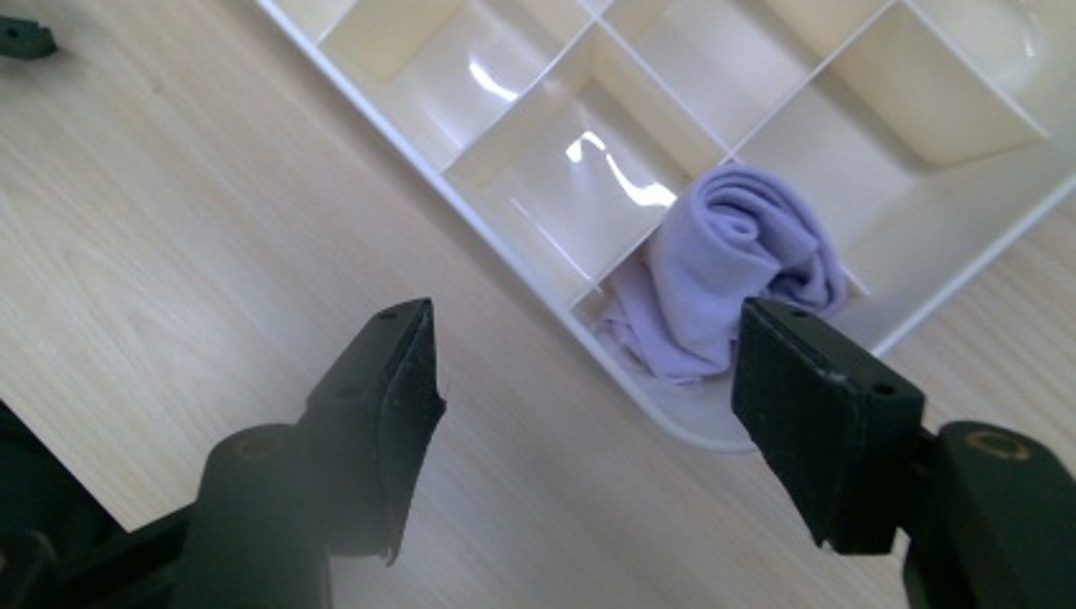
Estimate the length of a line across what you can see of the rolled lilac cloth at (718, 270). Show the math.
Actual span ≈ 7.5 cm
Edges: (611, 329), (814, 218)
Span in the image = √((814 − 611)² + (329 − 218)²) = 231 px
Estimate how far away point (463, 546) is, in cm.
22.4
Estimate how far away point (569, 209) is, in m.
0.213
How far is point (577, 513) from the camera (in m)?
0.219
